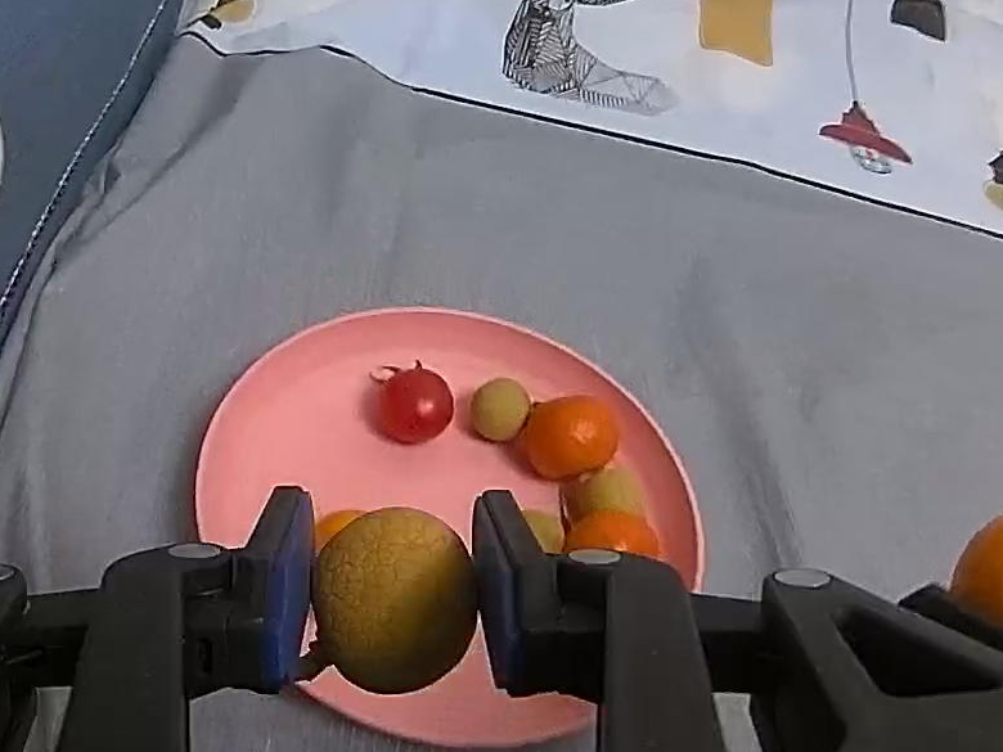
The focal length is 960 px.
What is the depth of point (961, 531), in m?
0.399
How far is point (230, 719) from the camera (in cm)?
29.3
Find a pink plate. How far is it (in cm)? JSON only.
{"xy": [296, 437], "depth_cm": 37.7}
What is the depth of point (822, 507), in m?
0.398
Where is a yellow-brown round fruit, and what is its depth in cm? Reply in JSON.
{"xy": [392, 617], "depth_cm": 12.4}
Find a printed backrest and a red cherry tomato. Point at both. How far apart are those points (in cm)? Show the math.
Printed backrest: at (682, 0), depth ≈ 67.1 cm
Red cherry tomato: at (418, 405), depth ≈ 38.2 cm
Difference in the image plane ≈ 32.9 cm
Depth difference = 67.1 - 38.2 = 28.9 cm
Straight-line distance = √(difference in the image plane² + depth difference²) = √(32.9² + 28.9²) = 43.8 cm
